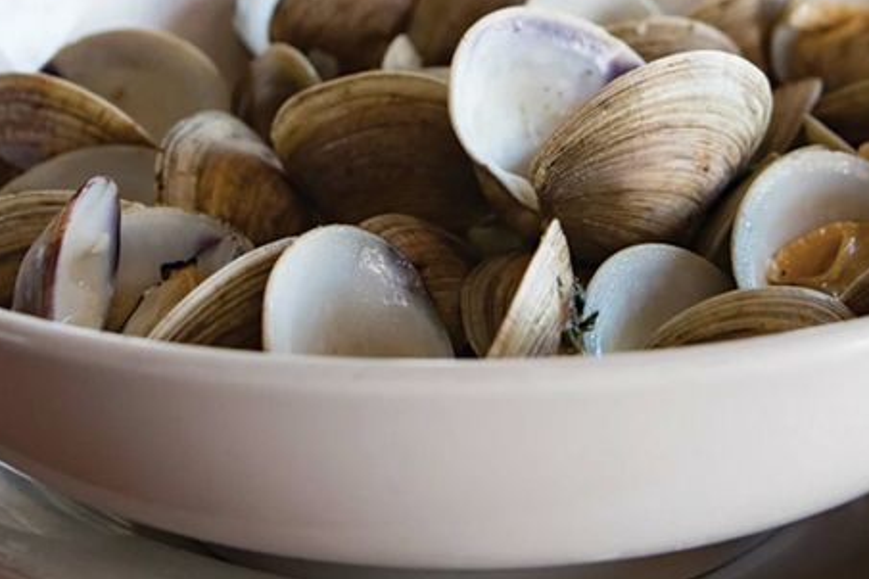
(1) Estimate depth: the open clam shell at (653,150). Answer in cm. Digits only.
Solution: 44.1
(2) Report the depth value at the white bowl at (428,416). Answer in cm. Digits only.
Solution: 35.7
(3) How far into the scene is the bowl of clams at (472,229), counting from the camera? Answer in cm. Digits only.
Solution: 47.1
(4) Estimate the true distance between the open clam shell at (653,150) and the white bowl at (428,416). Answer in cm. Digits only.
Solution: 9.8
